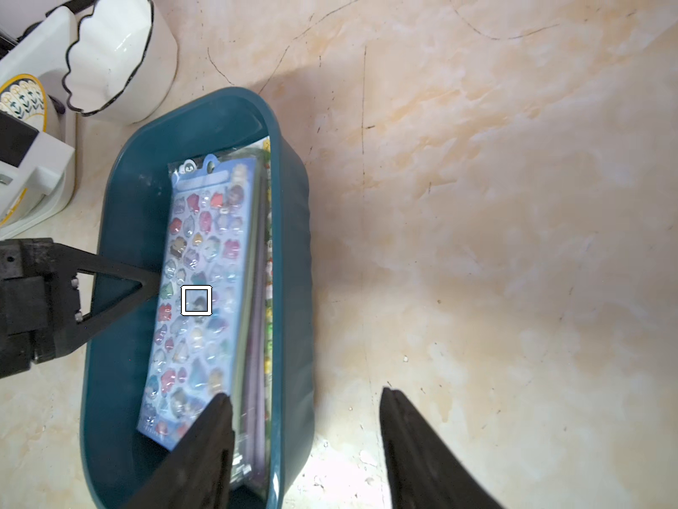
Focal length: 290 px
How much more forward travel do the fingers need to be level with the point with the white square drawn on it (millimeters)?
106
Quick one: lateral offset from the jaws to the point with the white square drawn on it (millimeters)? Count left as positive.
83
